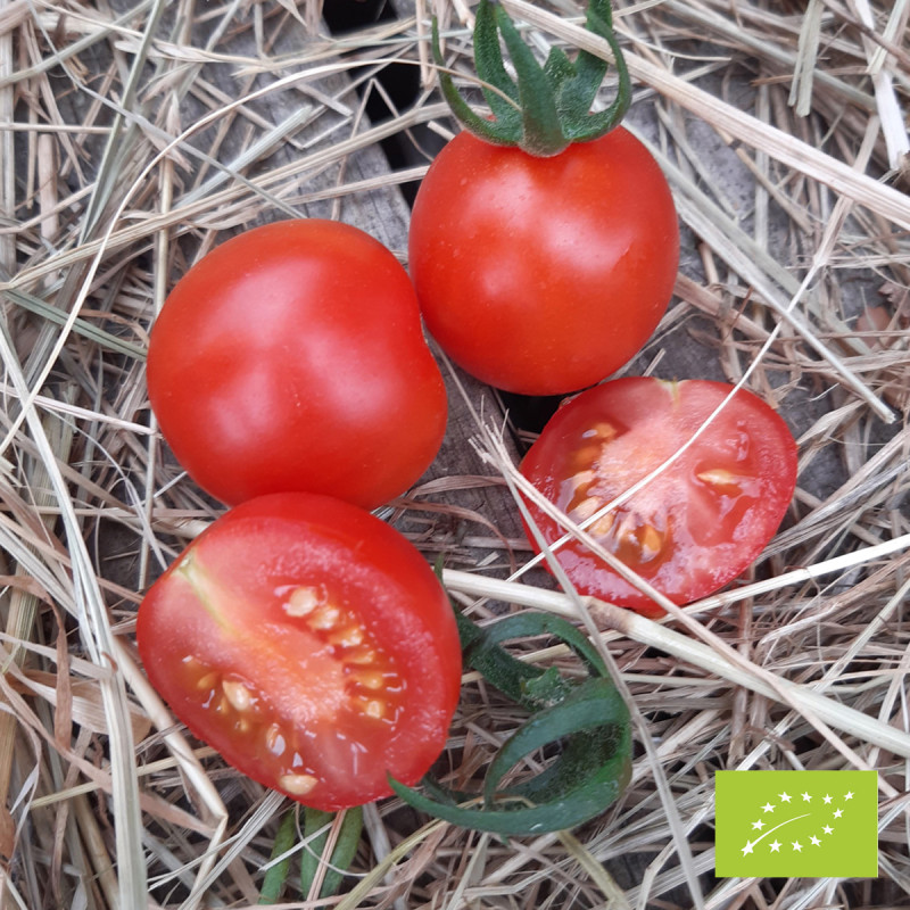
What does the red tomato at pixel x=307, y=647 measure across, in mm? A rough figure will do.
31 mm

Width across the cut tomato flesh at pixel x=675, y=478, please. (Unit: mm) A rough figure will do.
28 mm

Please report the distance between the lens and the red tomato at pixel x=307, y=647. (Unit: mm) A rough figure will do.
124 mm

